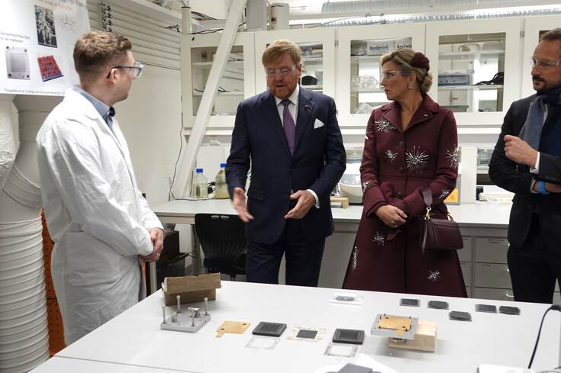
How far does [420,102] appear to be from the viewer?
7.34 ft

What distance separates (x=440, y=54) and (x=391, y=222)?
184 centimetres

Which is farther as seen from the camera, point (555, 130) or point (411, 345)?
point (555, 130)

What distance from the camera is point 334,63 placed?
3622 millimetres

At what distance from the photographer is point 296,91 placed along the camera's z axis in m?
2.43

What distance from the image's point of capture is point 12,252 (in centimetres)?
260

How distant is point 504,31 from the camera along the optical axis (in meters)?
3.31

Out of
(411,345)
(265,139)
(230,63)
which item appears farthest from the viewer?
(230,63)

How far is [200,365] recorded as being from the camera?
1236 millimetres

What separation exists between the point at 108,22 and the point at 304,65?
4.94ft

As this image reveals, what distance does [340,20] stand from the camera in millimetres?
4236

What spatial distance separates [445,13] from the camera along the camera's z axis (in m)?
4.06

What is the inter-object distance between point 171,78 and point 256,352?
3959 millimetres

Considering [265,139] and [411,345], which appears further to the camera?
[265,139]

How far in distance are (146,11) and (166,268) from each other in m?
2.14

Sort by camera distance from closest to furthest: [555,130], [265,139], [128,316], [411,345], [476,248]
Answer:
[411,345] < [128,316] < [555,130] < [265,139] < [476,248]

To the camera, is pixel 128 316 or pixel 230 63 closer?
pixel 128 316

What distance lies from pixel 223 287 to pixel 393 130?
40.1 inches

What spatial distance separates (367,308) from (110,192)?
3.22ft

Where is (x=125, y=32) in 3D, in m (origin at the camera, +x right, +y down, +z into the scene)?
(-1.25, -1.24, 4.10)

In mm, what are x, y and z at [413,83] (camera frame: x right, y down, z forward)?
(589, -456, 2222)

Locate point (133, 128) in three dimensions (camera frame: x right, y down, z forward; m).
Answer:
(-1.22, -0.48, 4.24)

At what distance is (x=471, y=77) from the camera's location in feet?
11.3
